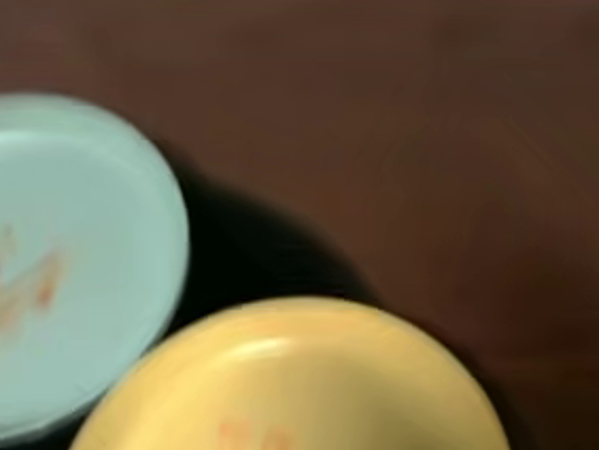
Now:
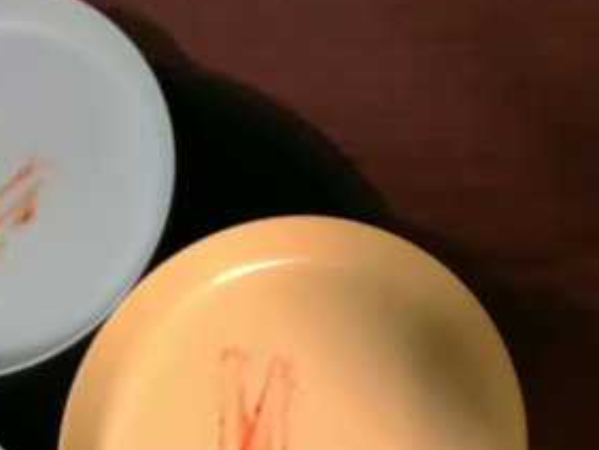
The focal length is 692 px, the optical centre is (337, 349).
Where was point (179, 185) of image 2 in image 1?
[189, 278]
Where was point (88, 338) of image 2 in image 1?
[87, 408]
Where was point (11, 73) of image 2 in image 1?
[47, 175]
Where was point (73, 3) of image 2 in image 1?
[112, 118]
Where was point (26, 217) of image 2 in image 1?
[43, 300]
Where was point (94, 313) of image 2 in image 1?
[94, 386]
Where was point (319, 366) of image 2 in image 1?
[314, 440]
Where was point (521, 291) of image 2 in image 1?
[509, 383]
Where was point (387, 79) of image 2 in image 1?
[384, 197]
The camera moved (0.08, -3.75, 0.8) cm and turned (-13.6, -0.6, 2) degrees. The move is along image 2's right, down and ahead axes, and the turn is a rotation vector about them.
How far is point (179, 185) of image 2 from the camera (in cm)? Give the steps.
Same point in image 1: (189, 278)
Lens distortion: small
With the camera's turn undone = (189, 278) rotated by (13.6, 0.6, -2) degrees = (183, 110)
Shift in y = 110 - 185 = -75 px
Pixels from centre = 110 - 349 = -239 px
Depth = (focal length × move down - pixels from centre × move ahead) / shift = (692 × (-3.75) - (-239) × 0.8) / (-75) = (-2595 - (-191.2)) / (-75) = -2403.8 / (-75) = 32.1 cm
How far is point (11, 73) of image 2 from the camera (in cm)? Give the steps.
Same point in image 1: (47, 175)
Lens distortion: small
With the camera's turn undone = (47, 175) rotated by (13.6, 0.6, -2) degrees = (20, -2)
Shift in y = -2 - 73 = -75 px
Pixels from centre = -2 - 349 = -351 px
Depth = (focal length × move down - pixels from centre × move ahead) / shift = (692 × (-3.75) - (-351) × 0.8) / (-75) = (-2595 - (-280.8)) / (-75) = -2314.2 / (-75) = 30.9 cm
